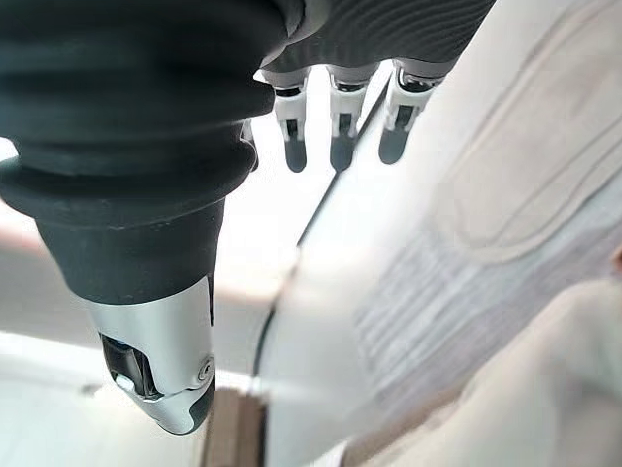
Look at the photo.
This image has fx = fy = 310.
pixel <297, 17> distance from lens: 7.2 centimetres
distance camera to pixel <399, 265>: 115.7 centimetres
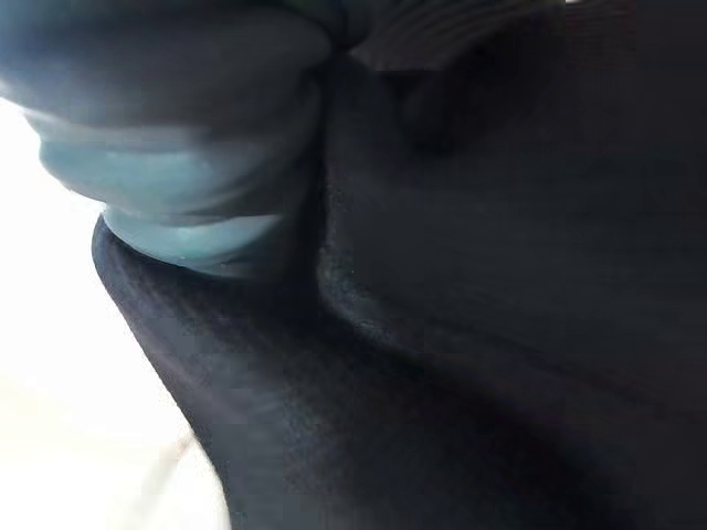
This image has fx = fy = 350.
pixel <675, 248> distance from lens: 3.9 centimetres
distance camera to pixel <489, 22>: 7.5 centimetres
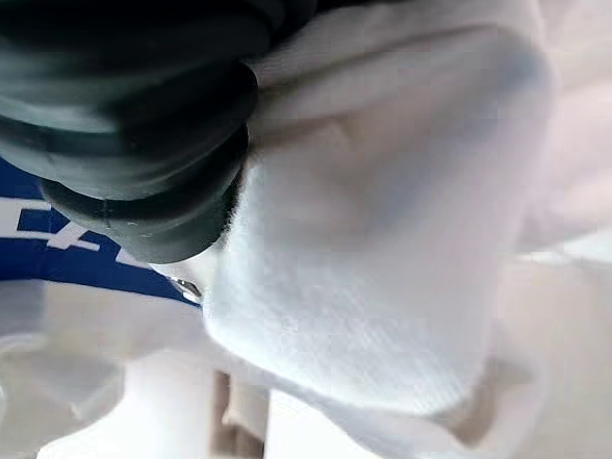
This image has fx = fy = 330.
pixel <90, 155> distance from lens: 6.2 centimetres
distance camera to pixel <118, 181>: 6.3 centimetres
